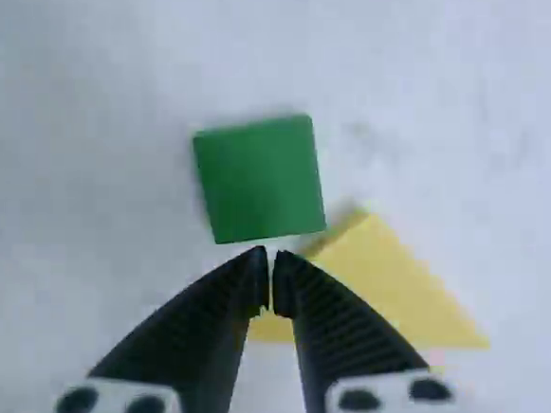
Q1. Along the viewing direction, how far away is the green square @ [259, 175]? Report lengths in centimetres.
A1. 13.4 centimeters.

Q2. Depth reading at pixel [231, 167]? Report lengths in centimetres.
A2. 13.4 centimeters.

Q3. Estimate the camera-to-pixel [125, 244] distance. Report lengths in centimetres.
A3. 14.7 centimeters.

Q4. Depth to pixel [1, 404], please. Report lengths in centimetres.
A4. 17.5 centimeters.

